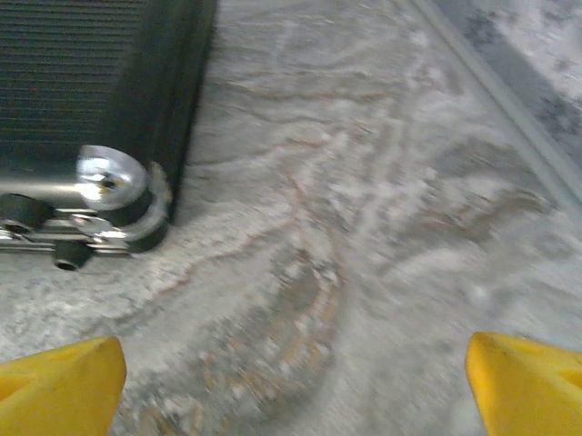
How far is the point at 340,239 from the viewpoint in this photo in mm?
176

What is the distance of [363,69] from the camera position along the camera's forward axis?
24.5 cm

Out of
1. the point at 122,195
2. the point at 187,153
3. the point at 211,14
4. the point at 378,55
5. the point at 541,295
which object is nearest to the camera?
the point at 122,195

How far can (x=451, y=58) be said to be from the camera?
0.258 m

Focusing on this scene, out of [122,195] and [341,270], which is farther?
[341,270]

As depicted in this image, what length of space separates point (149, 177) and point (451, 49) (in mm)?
251

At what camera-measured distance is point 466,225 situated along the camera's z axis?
0.183 meters

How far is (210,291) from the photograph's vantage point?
160mm

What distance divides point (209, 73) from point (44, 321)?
0.172m

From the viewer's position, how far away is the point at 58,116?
11.8 cm

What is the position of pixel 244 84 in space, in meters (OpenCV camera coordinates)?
(-0.031, -0.087, 0.230)

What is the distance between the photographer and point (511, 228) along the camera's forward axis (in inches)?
7.24

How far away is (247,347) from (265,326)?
0.037 feet

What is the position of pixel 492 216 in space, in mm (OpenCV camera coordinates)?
(106, -1, 187)

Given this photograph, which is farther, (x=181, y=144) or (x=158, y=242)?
(x=181, y=144)

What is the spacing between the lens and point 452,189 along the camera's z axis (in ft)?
0.639

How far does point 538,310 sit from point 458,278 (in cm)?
3.8

